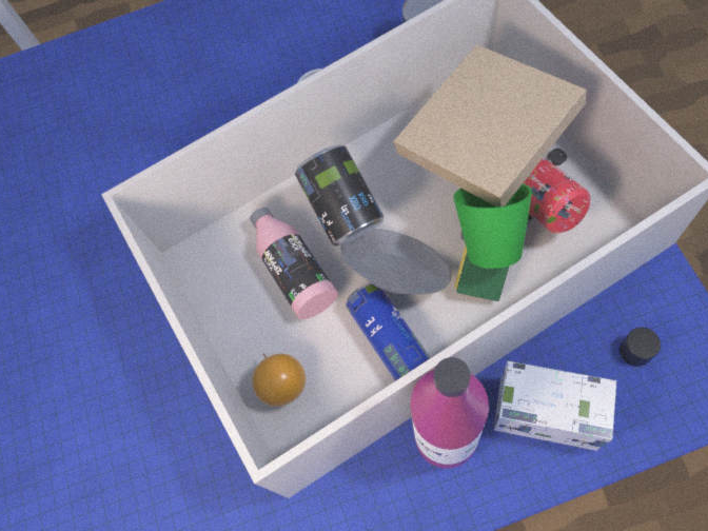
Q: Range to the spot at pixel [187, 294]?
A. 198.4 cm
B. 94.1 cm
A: B
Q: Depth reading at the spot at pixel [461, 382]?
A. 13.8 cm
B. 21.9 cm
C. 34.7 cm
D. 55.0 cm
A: D
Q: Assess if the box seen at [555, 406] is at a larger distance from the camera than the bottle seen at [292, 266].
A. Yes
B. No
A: B
